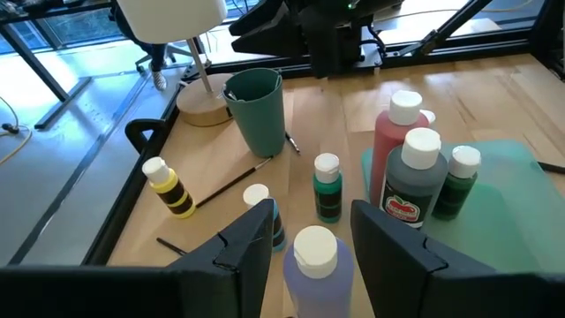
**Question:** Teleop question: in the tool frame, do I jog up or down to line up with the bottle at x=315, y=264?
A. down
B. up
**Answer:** A

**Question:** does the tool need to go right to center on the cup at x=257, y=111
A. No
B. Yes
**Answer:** A

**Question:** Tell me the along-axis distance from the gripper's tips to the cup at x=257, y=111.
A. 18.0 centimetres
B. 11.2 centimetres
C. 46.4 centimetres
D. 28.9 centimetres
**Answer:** D

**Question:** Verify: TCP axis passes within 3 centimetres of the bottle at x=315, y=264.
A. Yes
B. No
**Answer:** B

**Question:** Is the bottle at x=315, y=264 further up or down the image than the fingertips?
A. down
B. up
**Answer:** A

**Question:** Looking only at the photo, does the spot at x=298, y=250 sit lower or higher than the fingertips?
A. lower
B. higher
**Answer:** A

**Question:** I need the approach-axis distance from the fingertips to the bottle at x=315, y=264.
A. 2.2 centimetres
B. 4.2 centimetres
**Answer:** B

